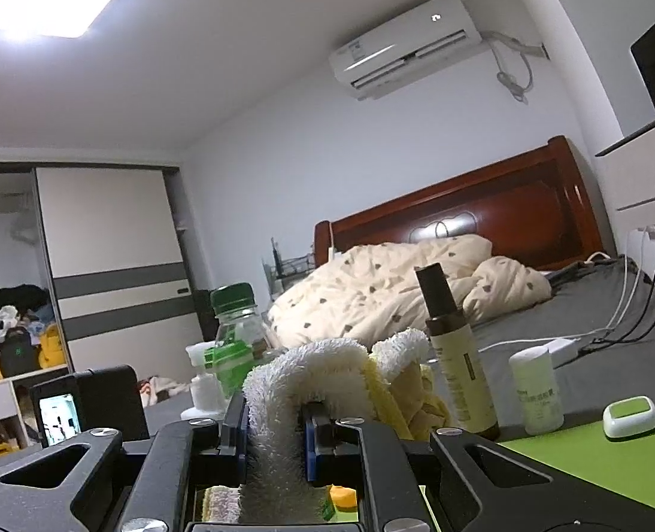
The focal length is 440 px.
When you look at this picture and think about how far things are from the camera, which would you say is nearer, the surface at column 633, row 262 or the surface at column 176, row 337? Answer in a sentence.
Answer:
In the depth comparison of the surface at column 633, row 262 and the surface at column 176, row 337, the closer one is the surface at column 633, row 262.
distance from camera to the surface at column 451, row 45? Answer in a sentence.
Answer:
The distance from the camera to the surface at column 451, row 45 comes out to 6.6 ft.
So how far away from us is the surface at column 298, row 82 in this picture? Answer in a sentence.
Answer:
In camera coordinates, the surface at column 298, row 82 has a depth of 8.5 ft.
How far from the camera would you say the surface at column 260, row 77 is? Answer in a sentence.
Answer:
The depth of the surface at column 260, row 77 is 8.1 ft.
